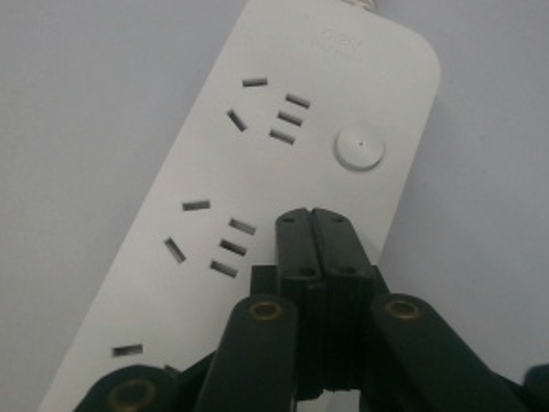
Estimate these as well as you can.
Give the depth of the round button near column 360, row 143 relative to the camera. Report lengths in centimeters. Its depth is about 11.9 cm.
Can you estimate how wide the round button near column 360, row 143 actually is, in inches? I'd estimate 0.6 in.
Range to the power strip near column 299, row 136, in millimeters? That's 120 mm.
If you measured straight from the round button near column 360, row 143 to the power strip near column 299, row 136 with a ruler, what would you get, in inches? About 0.7 in, straight-line.
